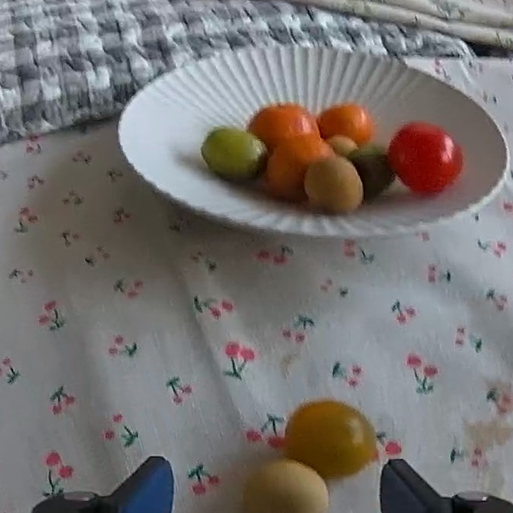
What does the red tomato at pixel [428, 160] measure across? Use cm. 3.7 cm
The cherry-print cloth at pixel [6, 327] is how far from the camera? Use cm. 24.3 cm
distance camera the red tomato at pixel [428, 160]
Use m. 0.260 m
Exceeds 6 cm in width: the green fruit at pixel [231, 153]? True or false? false
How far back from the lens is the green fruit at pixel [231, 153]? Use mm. 279 mm
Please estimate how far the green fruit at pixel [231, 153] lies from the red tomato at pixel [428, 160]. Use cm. 9.8 cm
